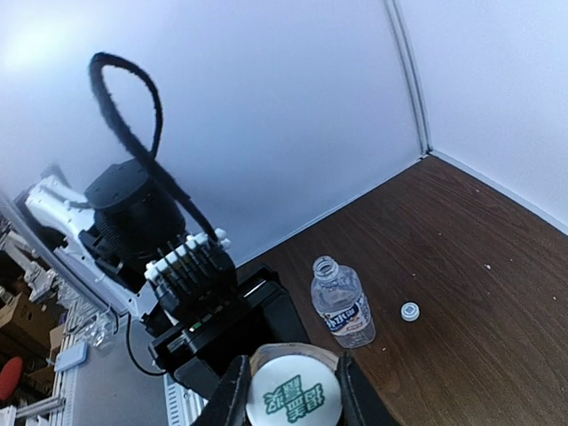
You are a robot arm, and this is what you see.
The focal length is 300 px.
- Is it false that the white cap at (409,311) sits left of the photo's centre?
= yes
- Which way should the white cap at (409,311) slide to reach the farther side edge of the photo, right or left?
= left
